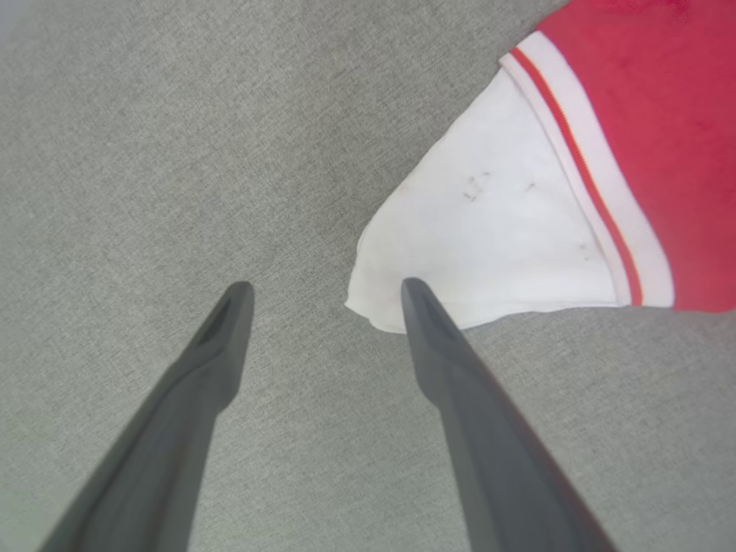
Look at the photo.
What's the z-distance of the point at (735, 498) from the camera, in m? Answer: 0.199 m
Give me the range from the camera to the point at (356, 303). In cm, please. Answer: 17.7 cm
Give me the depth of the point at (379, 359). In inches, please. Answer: 7.1 in
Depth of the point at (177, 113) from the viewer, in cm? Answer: 17.2 cm
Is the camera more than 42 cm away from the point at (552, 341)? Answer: no
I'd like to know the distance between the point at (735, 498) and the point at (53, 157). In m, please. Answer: 0.404 m
